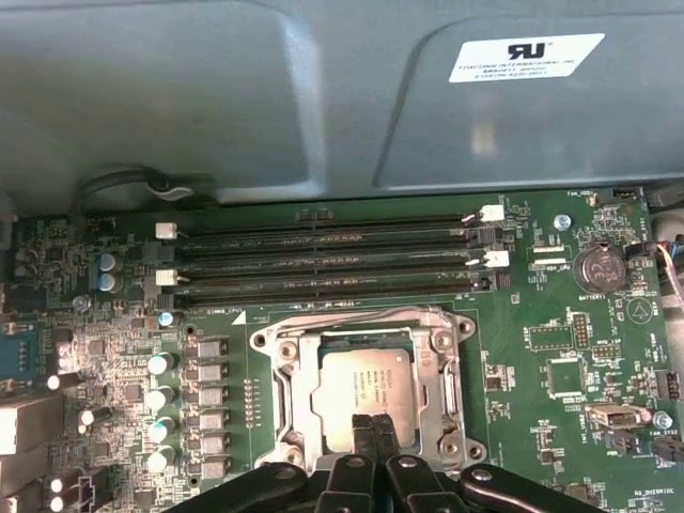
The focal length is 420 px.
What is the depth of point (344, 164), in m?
0.16
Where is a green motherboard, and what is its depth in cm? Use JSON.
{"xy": [556, 374], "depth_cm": 19.4}
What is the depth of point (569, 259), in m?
0.20
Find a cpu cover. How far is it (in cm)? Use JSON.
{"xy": [280, 369], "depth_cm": 18.8}
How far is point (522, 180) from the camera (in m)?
0.19
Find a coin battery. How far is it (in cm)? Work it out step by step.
Pixel: (599, 266)
Opposite edges: (573, 269), (626, 265)
Apparent span = sqrt((626 - 573)**2 + (269 - 265)**2) = 53 px
Real span ~ 2.4 cm
Distance = focal length * real span / apparent span = 420 * 2.4 / 53 = 19.0 cm
